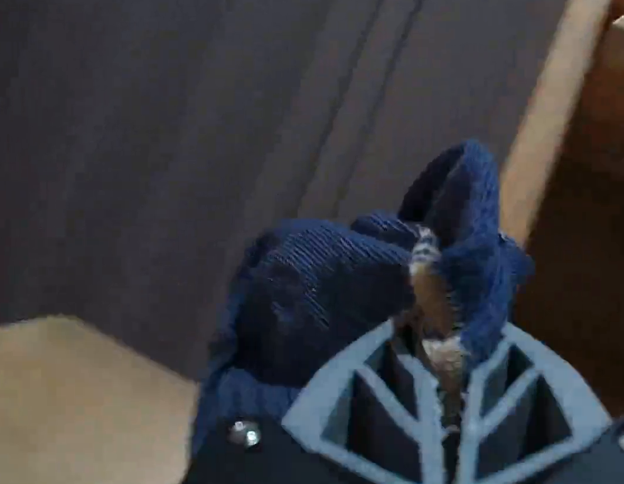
- depth from camera for the point @ column 352, row 285
Answer in metres. Roughly is fine. Use a full sentence.
- Looking through the camera, the point @ column 352, row 285 is about 0.13 m away.
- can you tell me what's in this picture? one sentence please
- a gripper with light blue-grey fingers is at a bunched-up piece of dark blue ribbed fabric with a brown and white patch, with a dark grey surface and some light wood behind it.
- Is point column 526, row 356 less than 0.2 m from the camera? Reply YES or NO.
- YES
- For this image, determine the depth of point column 0, row 261. Answer in metres. Roughly is fine. Use a full sentence.
- The distance between the lens and point column 0, row 261 is 1.19 m.
- I'd like the distance from the camera to point column 372, row 104. Answer in metres. Roughly is fine. Use a full sentence.
- Looking through the camera, point column 372, row 104 is about 1.01 m away.
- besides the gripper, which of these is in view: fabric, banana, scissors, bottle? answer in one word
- fabric
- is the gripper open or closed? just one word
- closed
